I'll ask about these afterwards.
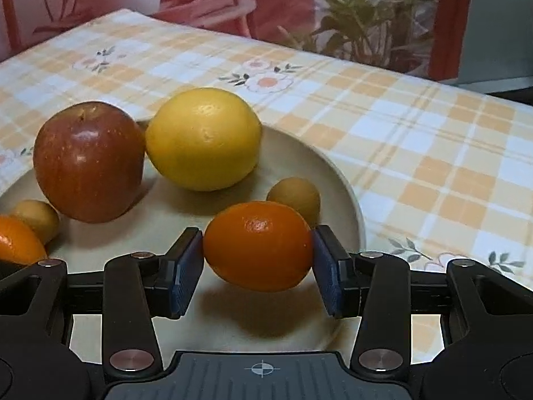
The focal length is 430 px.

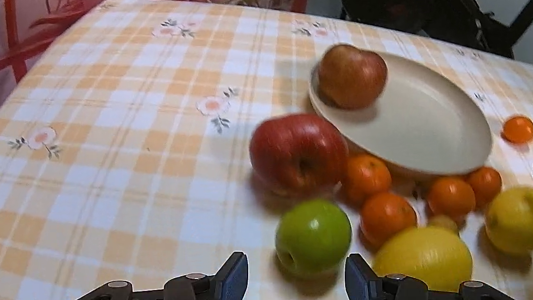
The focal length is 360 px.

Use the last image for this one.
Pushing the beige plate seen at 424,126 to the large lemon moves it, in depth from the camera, closer
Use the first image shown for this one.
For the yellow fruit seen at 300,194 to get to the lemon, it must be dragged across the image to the left.
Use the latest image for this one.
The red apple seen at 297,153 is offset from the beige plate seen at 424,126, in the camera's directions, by 0.13m to the left, 0.04m down and 0.12m back.
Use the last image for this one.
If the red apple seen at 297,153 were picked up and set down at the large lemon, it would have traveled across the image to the right.
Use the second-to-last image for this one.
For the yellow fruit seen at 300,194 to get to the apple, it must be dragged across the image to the left.
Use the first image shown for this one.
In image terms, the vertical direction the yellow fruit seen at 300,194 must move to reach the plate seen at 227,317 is down.
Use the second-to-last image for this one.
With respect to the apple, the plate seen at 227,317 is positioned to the right in the frame.
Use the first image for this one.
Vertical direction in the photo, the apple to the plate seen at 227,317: down.
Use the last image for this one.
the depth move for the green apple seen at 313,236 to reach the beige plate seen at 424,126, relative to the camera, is farther
